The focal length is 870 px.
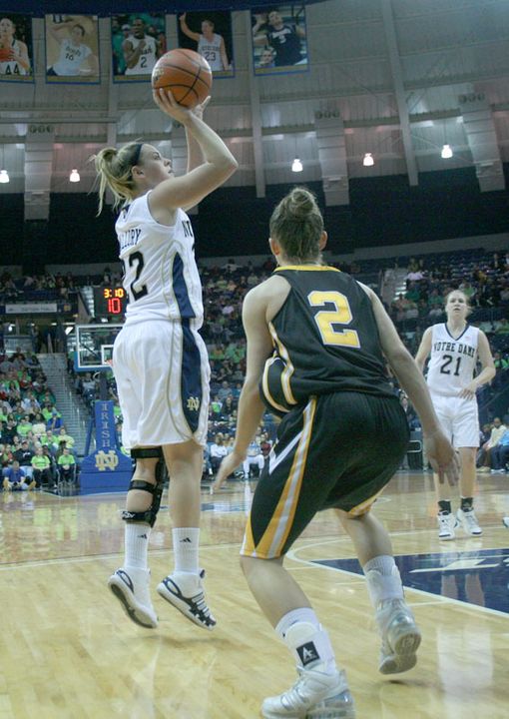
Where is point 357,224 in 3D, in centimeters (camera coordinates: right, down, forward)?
(379, -496, 3206)

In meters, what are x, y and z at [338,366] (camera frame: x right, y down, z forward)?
(0.26, 0.02, 2.69)

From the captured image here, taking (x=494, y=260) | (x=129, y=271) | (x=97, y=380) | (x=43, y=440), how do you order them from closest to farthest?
1. (x=129, y=271)
2. (x=43, y=440)
3. (x=97, y=380)
4. (x=494, y=260)

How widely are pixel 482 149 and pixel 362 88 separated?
15.7 ft

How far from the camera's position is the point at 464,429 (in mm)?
7285

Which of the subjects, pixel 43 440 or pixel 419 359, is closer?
pixel 419 359

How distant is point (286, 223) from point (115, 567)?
3710mm

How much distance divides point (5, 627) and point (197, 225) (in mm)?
29074

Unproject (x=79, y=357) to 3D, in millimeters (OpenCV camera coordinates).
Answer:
(-3826, -55, 19078)

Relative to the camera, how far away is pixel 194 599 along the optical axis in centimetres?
381

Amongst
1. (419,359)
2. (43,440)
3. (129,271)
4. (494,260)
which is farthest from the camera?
(494,260)

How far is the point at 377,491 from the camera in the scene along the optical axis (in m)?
2.87

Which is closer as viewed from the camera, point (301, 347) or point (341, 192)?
point (301, 347)

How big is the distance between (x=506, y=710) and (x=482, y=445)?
17.7m

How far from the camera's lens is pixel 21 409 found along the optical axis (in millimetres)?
22781

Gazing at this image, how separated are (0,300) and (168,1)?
13707 mm

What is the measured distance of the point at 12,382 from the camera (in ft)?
80.2

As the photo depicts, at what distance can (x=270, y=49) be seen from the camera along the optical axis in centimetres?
2180

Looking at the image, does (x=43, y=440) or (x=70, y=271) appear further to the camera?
(x=70, y=271)

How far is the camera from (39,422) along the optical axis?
2158cm

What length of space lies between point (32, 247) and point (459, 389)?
26307 mm

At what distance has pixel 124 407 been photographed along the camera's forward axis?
412 cm

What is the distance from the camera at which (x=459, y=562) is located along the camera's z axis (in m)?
5.37
